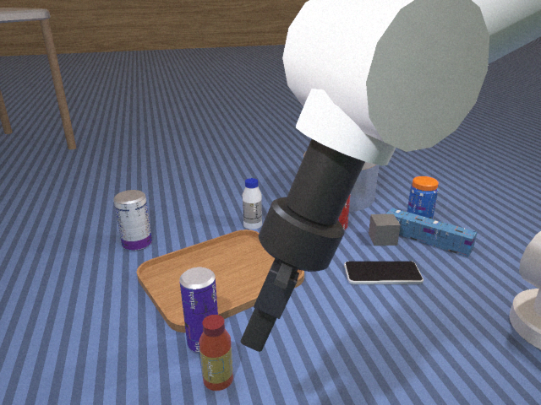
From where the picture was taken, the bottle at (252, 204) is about 102.2 cm away.
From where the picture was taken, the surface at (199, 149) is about 156.0 cm away.
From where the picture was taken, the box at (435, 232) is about 96.2 cm away.
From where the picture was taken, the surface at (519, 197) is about 119.5 cm away.
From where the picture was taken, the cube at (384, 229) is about 96.2 cm away.
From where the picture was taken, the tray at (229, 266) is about 90.9 cm away.
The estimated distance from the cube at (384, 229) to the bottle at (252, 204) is 30.2 cm.
